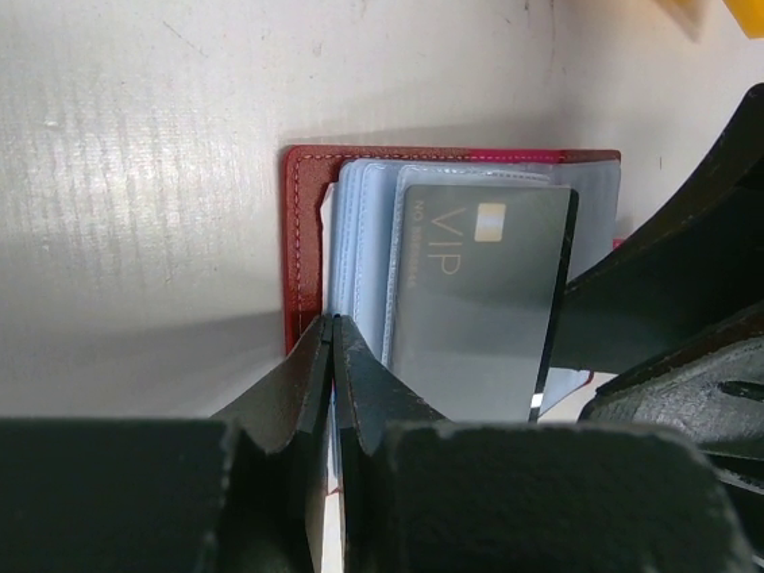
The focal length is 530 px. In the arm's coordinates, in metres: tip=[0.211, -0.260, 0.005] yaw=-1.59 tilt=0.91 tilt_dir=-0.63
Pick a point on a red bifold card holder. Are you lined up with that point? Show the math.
Red bifold card holder: pixel (312, 165)
Spot straight below the gripper: (320, 322)
Gap right in the image: about -0.004 m
Gap up in the image: about 0.044 m
Image right, in the arm's axes = (cos(yaw), sin(yaw)) = (cos(-1.59), sin(-1.59)) = (-0.019, -1.000)
Image up, in the arm's axes = (-sin(yaw), cos(yaw)) = (1.000, -0.019)
Move = gap right * image right + gap up * image up = -0.004 * (-0.019, -1.000) + 0.044 * (1.000, -0.019) = (0.044, 0.003) m
Target = tip + move = (0.211, -0.260) + (0.044, 0.003) = (0.255, -0.257) m
Distance to move = sqrt(0.044^2 + 0.003^2) = 0.044 m
Lined up (within 0.02 m)? 0.044 >= 0.02, so no
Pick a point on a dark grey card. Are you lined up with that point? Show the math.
Dark grey card: pixel (483, 262)
Spot straight below the gripper: (320, 322)
Gap right in the image: about 0.038 m
Gap up in the image: about 0.017 m
Image right, in the arm's axes = (cos(yaw), sin(yaw)) = (cos(-1.59), sin(-1.59)) = (-0.019, -1.000)
Image up, in the arm's axes = (-sin(yaw), cos(yaw)) = (1.000, -0.019)
Move = gap right * image right + gap up * image up = 0.038 * (-0.019, -1.000) + 0.017 * (1.000, -0.019) = (0.016, -0.038) m
Target = tip + move = (0.211, -0.260) + (0.016, -0.038) = (0.227, -0.298) m
Distance to move = sqrt(0.016^2 + (-0.038)^2) = 0.041 m
Lined up (within 0.02 m)? 0.041 >= 0.02, so no
